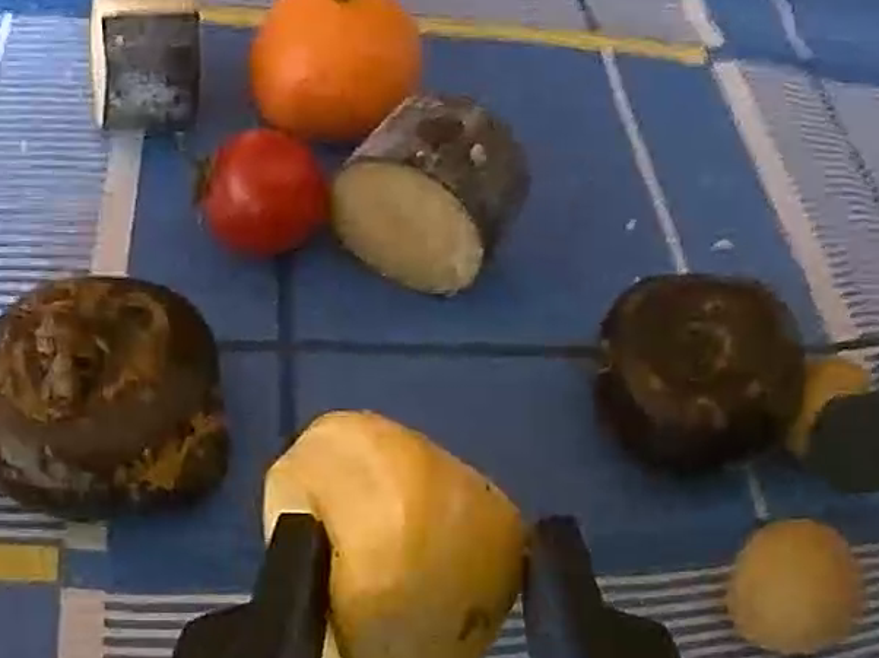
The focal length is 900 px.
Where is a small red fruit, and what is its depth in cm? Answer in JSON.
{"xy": [262, 187], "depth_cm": 17.5}
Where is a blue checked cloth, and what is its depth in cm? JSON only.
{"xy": [789, 54], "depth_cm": 27.2}
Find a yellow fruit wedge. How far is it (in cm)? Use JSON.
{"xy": [424, 536], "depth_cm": 11.2}
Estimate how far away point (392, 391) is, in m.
0.175
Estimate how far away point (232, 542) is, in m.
0.150
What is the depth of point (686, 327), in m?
0.170
